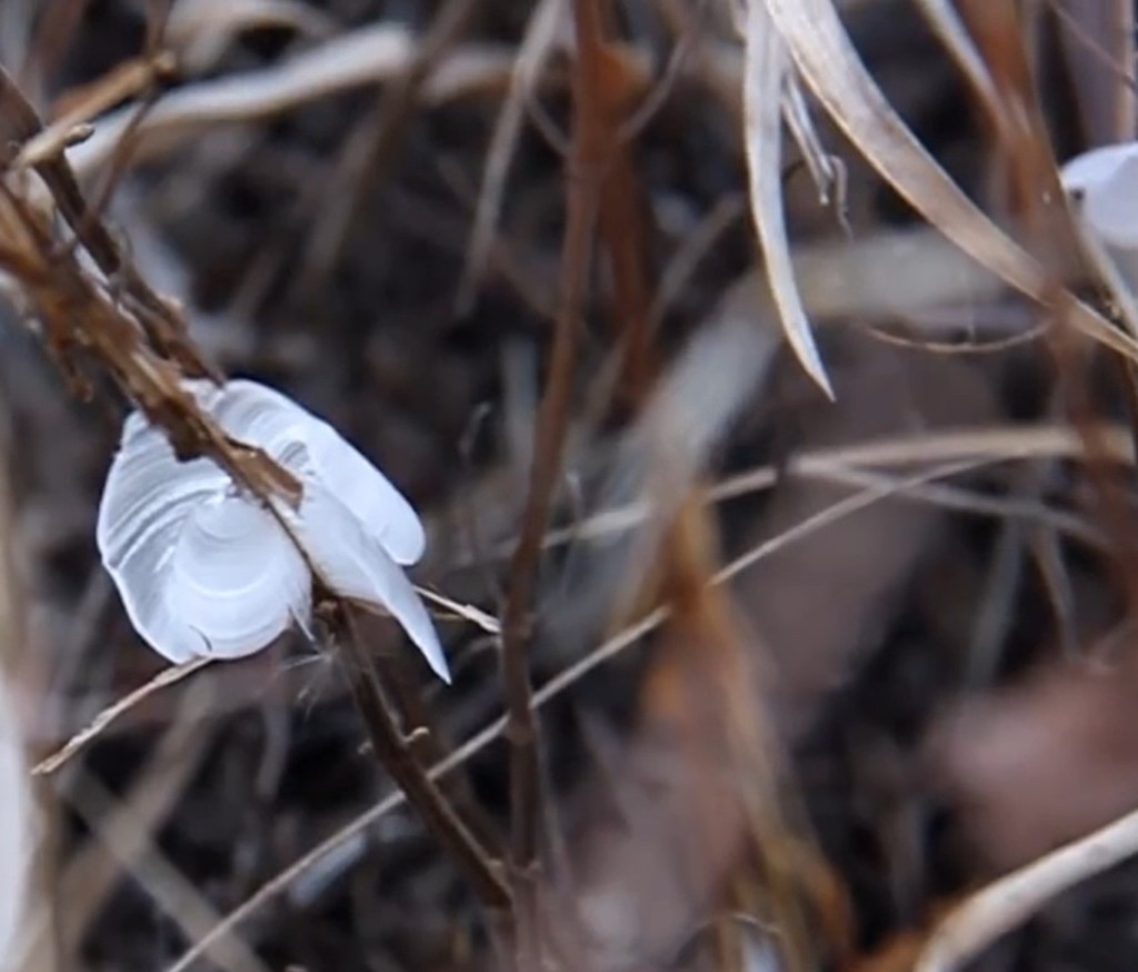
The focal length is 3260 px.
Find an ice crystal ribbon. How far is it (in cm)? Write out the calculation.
Location: (240, 544)
Edges: (100, 514), (421, 551)
Size in the image = √((421 - 100)² + (551 - 514)²) = 323 px
Physical size ≈ 4.0 cm
Depth = focal length × physical size / size in the image = 3260 × 4.0 / 323 = 40.4 cm
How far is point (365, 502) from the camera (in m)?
0.41
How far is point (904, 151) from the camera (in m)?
0.47
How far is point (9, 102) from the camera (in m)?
0.41
